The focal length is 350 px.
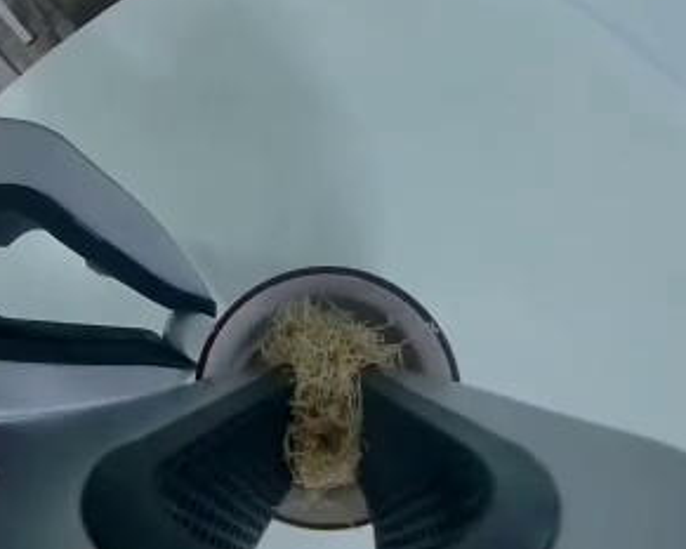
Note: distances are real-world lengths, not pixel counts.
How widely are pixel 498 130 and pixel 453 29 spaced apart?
103mm

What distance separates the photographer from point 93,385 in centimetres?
10.3

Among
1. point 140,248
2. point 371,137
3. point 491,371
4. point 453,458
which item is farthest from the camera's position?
point 371,137

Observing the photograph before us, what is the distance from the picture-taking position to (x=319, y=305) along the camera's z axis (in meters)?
0.126

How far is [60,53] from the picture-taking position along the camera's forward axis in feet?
0.759

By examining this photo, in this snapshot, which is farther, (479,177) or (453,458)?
(479,177)

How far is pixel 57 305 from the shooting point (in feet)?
0.664

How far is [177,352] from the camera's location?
0.122 metres

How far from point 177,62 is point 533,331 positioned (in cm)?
31.9

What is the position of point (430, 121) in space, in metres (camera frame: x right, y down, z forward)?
(0.062, -0.104, 0.227)

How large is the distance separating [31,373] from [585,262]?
0.283 m

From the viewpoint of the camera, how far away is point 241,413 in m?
0.085

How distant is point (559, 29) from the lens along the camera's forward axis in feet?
0.801

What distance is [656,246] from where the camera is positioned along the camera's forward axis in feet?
0.695

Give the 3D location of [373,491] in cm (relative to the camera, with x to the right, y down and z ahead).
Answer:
(1.0, 7.2, 11.4)

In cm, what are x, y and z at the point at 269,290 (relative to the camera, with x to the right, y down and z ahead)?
(-2.4, 0.6, 11.9)

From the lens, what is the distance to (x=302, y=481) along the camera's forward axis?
119 millimetres

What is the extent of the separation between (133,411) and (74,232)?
0.064m

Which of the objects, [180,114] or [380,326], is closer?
[380,326]

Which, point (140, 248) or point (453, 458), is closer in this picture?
point (453, 458)

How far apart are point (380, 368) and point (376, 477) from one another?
0.117 ft

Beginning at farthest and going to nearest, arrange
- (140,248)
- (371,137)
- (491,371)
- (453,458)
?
1. (371,137)
2. (491,371)
3. (140,248)
4. (453,458)

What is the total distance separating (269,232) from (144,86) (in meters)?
0.162
